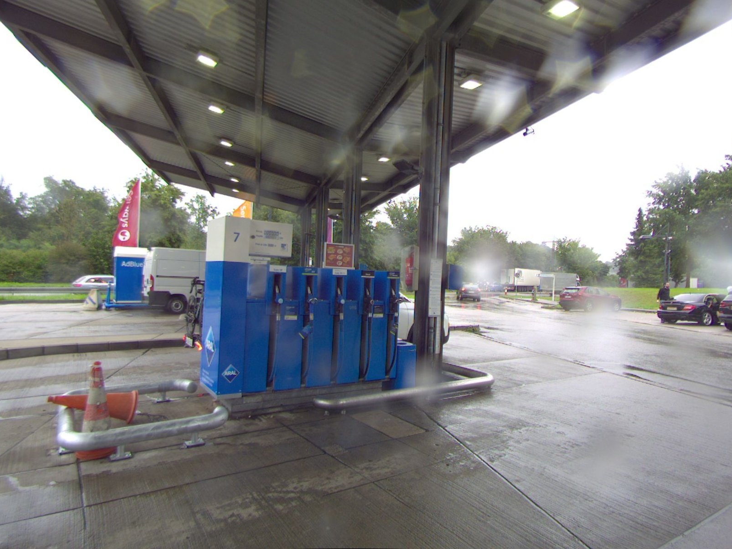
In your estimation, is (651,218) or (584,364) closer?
(584,364)

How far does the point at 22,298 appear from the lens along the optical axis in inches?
817

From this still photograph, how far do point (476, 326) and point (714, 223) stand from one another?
143 feet

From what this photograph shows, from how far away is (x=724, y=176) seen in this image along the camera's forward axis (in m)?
43.9

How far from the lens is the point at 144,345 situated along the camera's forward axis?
8738 mm

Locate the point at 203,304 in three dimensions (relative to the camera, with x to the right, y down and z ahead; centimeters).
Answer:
(-179, 32, 492)

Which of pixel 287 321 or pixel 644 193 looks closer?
pixel 287 321

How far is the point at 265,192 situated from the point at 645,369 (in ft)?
60.1

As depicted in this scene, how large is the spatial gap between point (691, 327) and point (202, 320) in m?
18.5

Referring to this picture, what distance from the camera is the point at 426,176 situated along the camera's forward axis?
21.3ft

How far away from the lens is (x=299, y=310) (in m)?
5.02

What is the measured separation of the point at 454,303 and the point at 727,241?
59.9 meters

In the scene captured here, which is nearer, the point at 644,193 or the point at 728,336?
the point at 728,336

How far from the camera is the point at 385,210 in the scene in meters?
63.7

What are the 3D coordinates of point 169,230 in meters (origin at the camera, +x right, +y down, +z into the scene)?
(-18.26, -3.93, 41.31)

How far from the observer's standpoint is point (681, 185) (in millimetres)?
49653

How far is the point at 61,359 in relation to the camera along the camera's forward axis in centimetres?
718

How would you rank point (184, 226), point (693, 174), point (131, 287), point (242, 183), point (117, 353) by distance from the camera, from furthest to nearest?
point (693, 174) > point (184, 226) > point (242, 183) > point (131, 287) > point (117, 353)

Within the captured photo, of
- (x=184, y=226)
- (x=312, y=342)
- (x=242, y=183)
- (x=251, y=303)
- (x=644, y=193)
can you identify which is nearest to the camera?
(x=251, y=303)

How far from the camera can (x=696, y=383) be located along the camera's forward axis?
695 cm

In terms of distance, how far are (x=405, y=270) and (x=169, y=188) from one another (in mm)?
41444

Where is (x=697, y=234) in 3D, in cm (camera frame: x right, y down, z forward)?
(3219, -375, 4479)

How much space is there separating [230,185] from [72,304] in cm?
837
